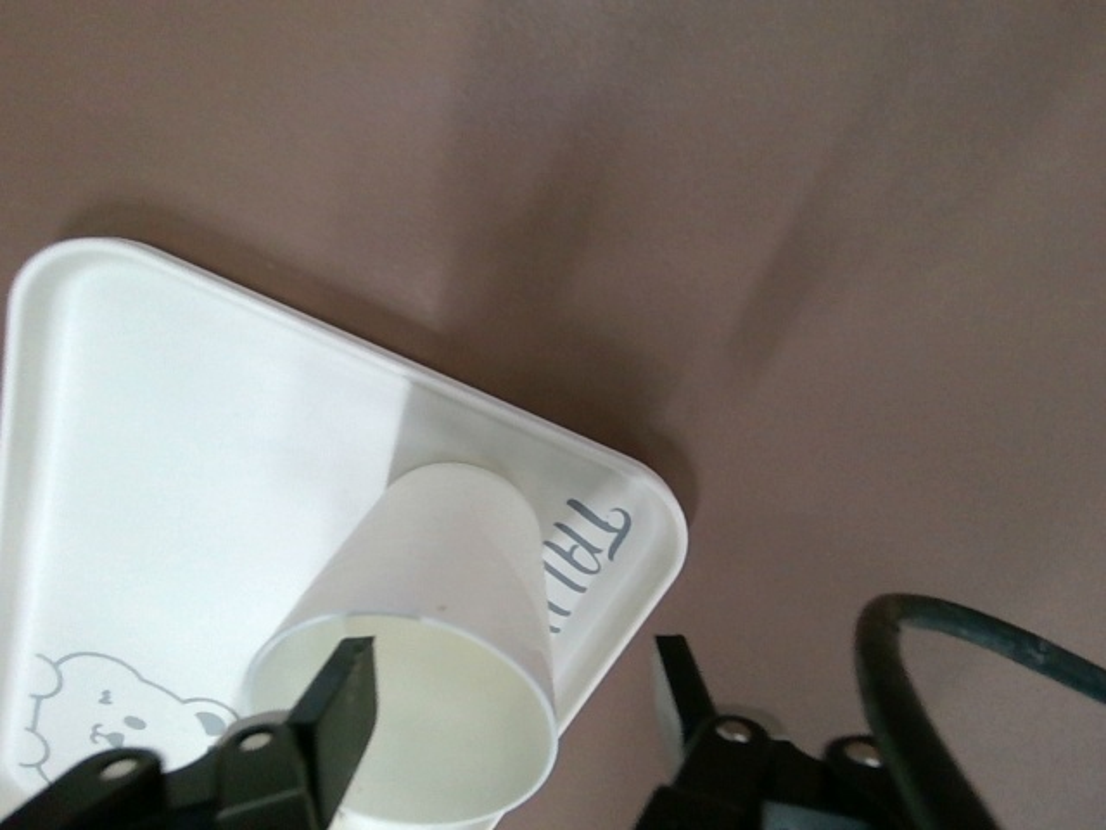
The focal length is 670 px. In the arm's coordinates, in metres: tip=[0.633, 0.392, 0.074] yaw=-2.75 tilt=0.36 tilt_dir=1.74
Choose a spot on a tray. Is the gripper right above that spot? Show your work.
Tray: pixel (201, 436)
Going straight down, the gripper lands at: (530, 554)
Offset right in the image ≈ -0.112 m
Offset up in the image ≈ 0.023 m
Image right, in the arm's axes = (cos(yaw), sin(yaw)) = (cos(-2.75), sin(-2.75)) = (-0.924, -0.382)
Image up, in the arm's axes = (-sin(yaw), cos(yaw)) = (0.382, -0.924)
Move = offset right × image right + offset up × image up = -0.112 × (-0.924, -0.382) + 0.023 × (0.382, -0.924) = (0.112, 0.022) m
Target = tip + move = (0.633, 0.392) + (0.112, 0.022) = (0.745, 0.414) m
Distance to move = √(0.112² + 0.022²) = 0.114 m
Lined up (within 0.02 m)? 0.114 ≥ 0.02, so no
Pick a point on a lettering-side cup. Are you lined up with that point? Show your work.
Lettering-side cup: pixel (436, 574)
Going straight down, the gripper lands at: (530, 554)
Offset right in the image ≈ -0.017 m
Offset up in the image ≈ 0.023 m, ignoring height (the point only appears below the landing spot because of the viewpoint)
Image right, in the arm's axes = (cos(yaw), sin(yaw)) = (cos(-2.75), sin(-2.75)) = (-0.924, -0.382)
Image up, in the arm's axes = (-sin(yaw), cos(yaw)) = (0.382, -0.924)
Move = offset right × image right + offset up × image up = -0.017 × (-0.924, -0.382) + 0.023 × (0.382, -0.924) = (0.024, -0.015) m
Target = tip + move = (0.633, 0.392) + (0.024, -0.015) = (0.657, 0.377) m
Distance to move = √(0.024² + (-0.015)²) = 0.028 m
Lined up (within 0.02 m)? 0.028 ≥ 0.02, so no
